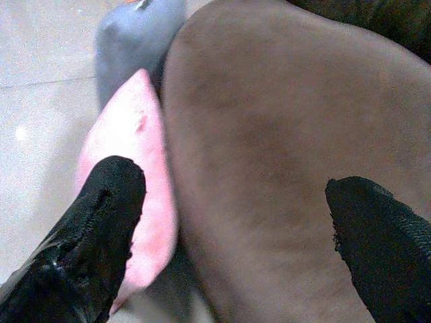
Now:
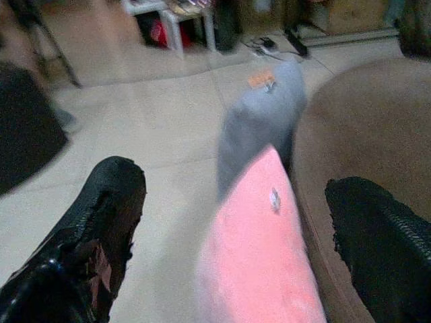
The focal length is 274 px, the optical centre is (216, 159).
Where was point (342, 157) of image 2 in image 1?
[198, 82]
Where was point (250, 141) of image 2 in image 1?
[124, 62]
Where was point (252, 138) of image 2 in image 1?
[126, 59]
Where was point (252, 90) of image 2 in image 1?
[124, 6]
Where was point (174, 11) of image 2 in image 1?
out of view
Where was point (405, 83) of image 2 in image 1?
[260, 19]
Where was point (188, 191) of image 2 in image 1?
[72, 112]
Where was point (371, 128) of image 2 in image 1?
[224, 58]
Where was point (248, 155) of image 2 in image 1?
[123, 76]
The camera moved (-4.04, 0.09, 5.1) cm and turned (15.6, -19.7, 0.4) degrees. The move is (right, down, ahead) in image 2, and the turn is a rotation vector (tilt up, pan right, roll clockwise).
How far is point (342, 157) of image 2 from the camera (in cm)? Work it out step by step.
In image 1: (198, 82)
Lens distortion: small
Without the rotation = (198, 82) rotated by (-15.6, 19.7, -0.4) degrees = (293, 158)
Parallax in x = 293 - 342 = -49 px
Pixels from centre = 293 - 216 = 77 px
Depth = (focal length * move right - pixels from centre * move ahead) / parallax = (274 * (-4.04) - 77 * 5.1) / (-49) = (-1106.96 - 392.7) / (-49) = -1499.66 / (-49) = 30.6 cm
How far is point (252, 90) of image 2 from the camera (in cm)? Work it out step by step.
In image 1: (124, 6)
Lens distortion: small
Without the rotation = (124, 6) rotated by (-15.6, 19.7, -0.4) degrees = (225, 98)
Parallax in x = 225 - 252 = -27 px
Pixels from centre = 225 - 216 = 9 px
Depth = (focal length * move right - pixels from centre * move ahead) / parallax = (274 * (-4.04) - 9 * 5.1) / (-27) = (-1106.96 - 45.9) / (-27) = -1152.86 / (-27) = 42.7 cm
